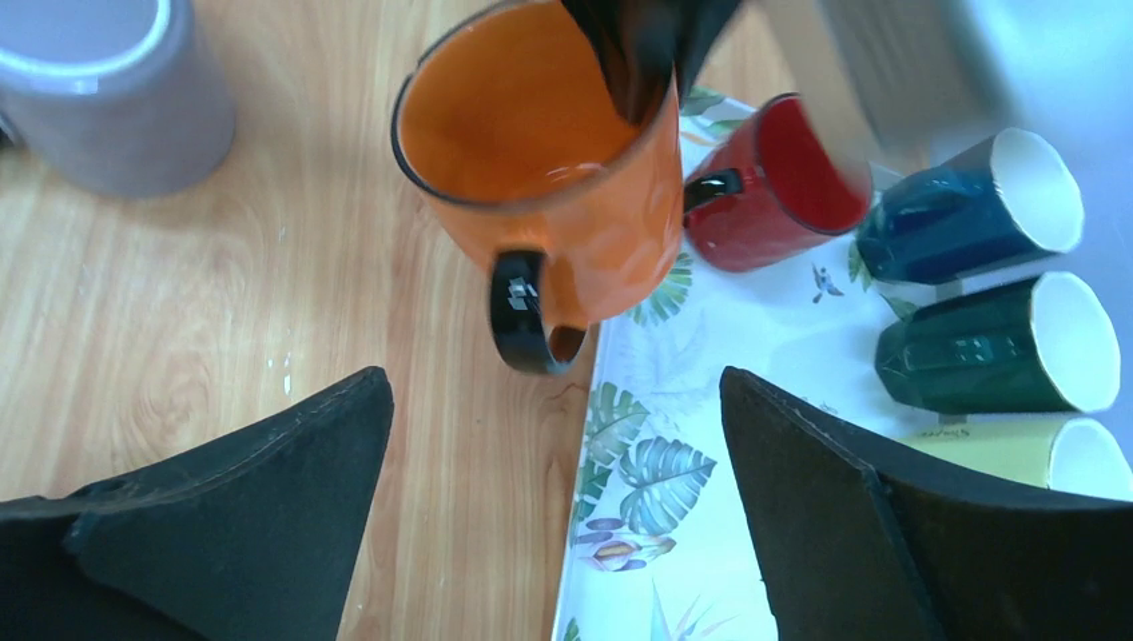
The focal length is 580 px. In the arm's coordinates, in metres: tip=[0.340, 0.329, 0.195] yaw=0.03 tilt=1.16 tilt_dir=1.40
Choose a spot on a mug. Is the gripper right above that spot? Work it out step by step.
Mug: at (561, 160)
Where the gripper would land: (415, 423)
Offset right in the image ≈ 0.026 m
Offset up in the image ≈ 0.092 m
Image right, in the arm's axes = (cos(yaw), sin(yaw)) = (cos(0.03), sin(0.03)) = (1.000, 0.030)
Image up, in the arm's axes = (-sin(yaw), cos(yaw)) = (-0.030, 1.000)
Move = offset right × image right + offset up × image up = 0.026 × (1.000, 0.030) + 0.092 × (-0.030, 1.000) = (0.023, 0.093) m
Goal = tip + move = (0.340, 0.329) + (0.023, 0.093) = (0.363, 0.422) m
Distance to move = √(0.023² + 0.093²) = 0.096 m
Lined up (within 0.02 m)? 0.096 ≥ 0.02, so no
